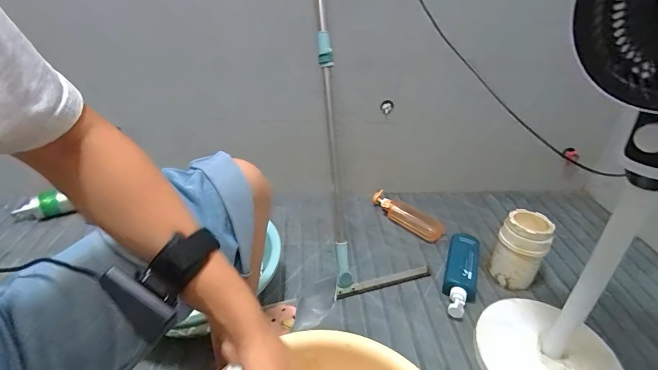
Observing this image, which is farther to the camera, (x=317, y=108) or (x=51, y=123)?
(x=317, y=108)

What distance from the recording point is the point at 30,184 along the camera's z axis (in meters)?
0.995

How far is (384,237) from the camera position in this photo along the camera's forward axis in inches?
41.55

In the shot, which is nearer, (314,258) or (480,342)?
(480,342)

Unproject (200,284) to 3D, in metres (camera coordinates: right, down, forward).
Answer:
(-0.109, 0.084, 0.301)

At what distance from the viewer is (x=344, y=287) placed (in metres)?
0.846

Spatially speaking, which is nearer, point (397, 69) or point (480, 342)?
point (480, 342)

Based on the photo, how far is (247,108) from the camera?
1.099 metres

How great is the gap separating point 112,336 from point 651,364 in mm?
1007

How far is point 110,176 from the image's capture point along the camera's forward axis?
0.290 m

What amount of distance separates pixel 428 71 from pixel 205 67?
0.638 metres

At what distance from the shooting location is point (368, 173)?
1.313m

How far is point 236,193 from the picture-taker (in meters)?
0.475

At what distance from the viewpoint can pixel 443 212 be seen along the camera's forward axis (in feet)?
3.761

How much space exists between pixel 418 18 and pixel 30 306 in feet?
2.532

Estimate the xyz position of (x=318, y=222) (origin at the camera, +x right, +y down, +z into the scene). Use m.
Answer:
(-0.033, 0.117, 1.104)

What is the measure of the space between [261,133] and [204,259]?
875 millimetres

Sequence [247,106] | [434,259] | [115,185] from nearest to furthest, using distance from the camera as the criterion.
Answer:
[115,185], [434,259], [247,106]

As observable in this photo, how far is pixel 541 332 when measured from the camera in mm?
778

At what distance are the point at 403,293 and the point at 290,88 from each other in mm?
627

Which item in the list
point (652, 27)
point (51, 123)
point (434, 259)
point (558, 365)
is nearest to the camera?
point (51, 123)

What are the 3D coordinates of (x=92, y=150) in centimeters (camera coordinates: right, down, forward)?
(-19.2, -2.8, 28.7)

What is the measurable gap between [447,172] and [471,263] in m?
0.288
